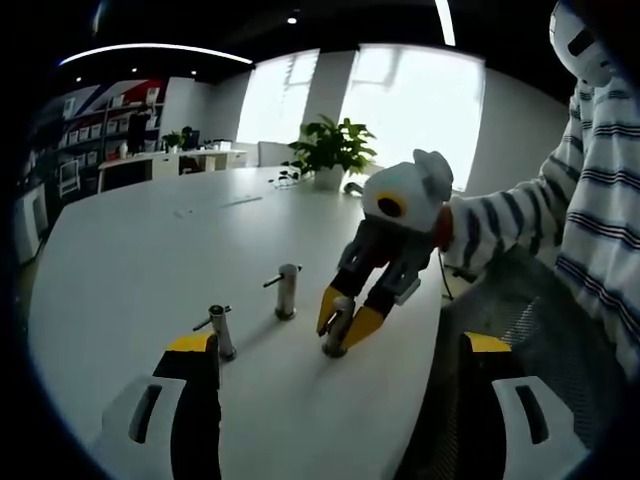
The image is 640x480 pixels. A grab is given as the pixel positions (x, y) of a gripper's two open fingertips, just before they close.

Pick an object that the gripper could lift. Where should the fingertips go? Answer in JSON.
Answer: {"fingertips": [[249, 300], [306, 288]]}

